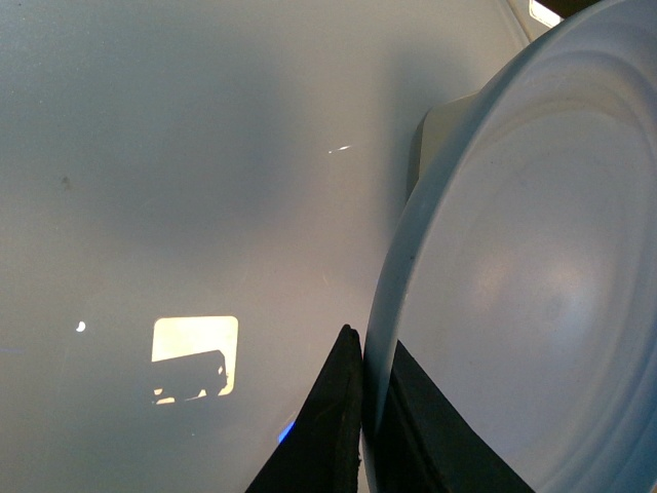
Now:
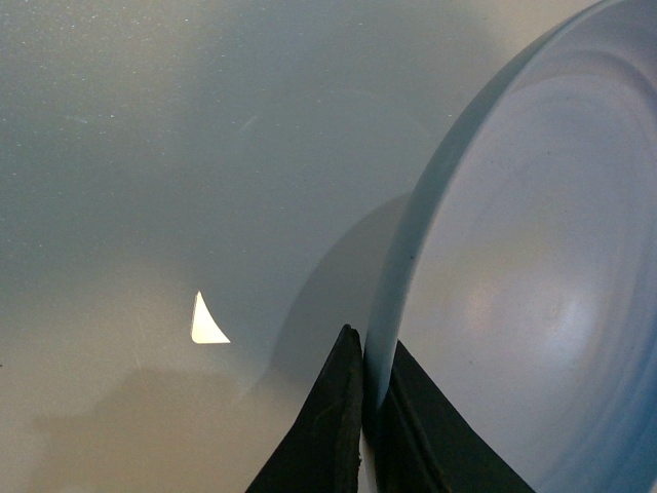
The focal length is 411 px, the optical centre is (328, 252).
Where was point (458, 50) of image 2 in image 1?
[13, 143]
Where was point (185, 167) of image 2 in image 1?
out of view
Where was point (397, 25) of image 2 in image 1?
out of view
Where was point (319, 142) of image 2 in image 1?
out of view
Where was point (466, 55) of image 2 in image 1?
[23, 145]
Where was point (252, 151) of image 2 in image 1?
out of view
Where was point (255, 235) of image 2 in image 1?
out of view
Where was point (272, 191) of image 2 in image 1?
out of view
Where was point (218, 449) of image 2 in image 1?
out of view
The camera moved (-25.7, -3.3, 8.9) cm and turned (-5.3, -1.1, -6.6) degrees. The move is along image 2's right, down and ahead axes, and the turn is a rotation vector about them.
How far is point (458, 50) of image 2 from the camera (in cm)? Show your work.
Match in image 1: (13, 143)
Lens distortion: small
Without the rotation = (13, 143) rotated by (5.3, 1.1, 6.6) degrees = (32, 67)
Disparity in x = 32 - 458 = -426 px
Pixels from centre = 32 - 328 = -296 px
Depth = (focal length * move right - pixels from centre * move ahead) / disparity = (411 * (-25.7) - (-296) * 8.9) / (-426) = (-10562.7 - (-2634.4)) / (-426) = -7928.3 / (-426) = 18.6 cm
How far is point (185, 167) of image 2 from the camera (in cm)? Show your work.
Match in image 1: out of view, so can't triangulate
Depth: about 13.7 cm
